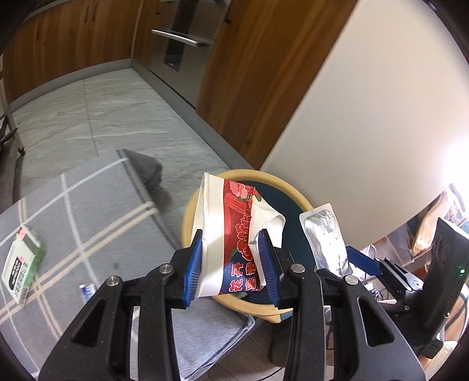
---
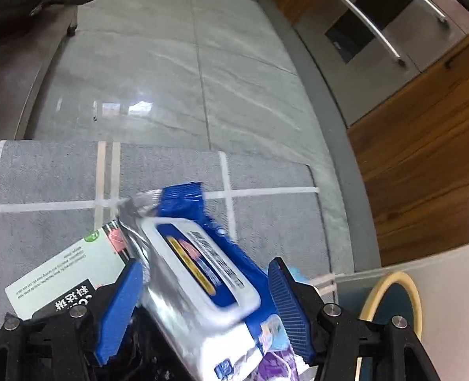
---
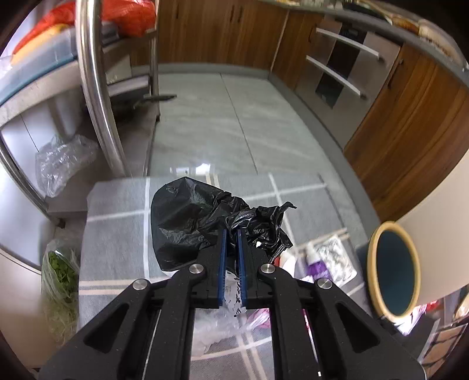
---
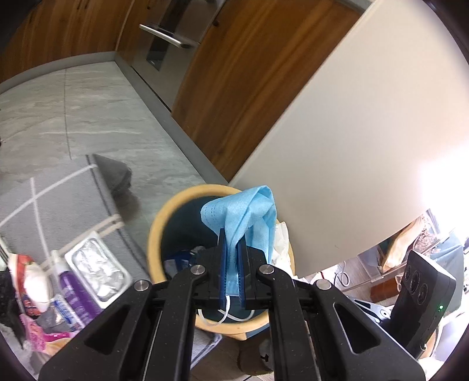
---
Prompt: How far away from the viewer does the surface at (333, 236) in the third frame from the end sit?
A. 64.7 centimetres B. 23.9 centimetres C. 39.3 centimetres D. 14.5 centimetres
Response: A.

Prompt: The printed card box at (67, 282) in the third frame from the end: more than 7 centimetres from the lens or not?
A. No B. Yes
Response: B.

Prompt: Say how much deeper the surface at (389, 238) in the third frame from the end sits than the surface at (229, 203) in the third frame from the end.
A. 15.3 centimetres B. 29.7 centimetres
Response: B.

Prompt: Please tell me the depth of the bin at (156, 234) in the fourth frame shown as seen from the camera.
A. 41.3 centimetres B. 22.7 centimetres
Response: B.

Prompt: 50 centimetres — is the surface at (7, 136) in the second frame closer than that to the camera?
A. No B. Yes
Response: B.

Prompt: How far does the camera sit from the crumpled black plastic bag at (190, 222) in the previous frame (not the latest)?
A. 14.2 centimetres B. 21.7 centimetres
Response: A.

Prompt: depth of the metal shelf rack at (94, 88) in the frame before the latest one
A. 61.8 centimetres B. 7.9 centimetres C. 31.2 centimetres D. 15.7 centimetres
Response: D.

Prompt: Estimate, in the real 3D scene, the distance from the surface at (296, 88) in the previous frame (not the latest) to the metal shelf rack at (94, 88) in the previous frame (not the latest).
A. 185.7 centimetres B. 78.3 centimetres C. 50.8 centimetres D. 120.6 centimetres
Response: D.

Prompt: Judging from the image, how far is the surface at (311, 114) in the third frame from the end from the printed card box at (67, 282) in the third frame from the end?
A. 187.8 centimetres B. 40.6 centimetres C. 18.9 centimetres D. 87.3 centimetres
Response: D.

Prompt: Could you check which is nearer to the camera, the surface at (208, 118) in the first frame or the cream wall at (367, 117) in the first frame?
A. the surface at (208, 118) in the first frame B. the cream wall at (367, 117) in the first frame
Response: B.

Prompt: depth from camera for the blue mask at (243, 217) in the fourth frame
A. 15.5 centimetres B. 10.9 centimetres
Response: B.

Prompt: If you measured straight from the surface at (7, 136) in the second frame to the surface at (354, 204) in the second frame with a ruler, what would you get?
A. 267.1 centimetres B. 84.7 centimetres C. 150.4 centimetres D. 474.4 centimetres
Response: B.

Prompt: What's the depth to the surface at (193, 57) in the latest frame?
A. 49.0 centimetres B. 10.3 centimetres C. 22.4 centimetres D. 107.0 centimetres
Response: A.

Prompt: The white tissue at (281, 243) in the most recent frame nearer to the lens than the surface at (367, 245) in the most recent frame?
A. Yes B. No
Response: A.

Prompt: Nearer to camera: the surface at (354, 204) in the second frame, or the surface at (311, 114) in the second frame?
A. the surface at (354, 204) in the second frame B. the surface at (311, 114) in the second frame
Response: A.

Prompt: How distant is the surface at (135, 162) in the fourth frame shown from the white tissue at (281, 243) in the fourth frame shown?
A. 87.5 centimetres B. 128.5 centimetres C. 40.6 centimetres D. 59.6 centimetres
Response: D.

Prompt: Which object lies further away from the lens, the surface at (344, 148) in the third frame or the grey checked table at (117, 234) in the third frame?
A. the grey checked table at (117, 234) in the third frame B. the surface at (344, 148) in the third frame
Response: B.

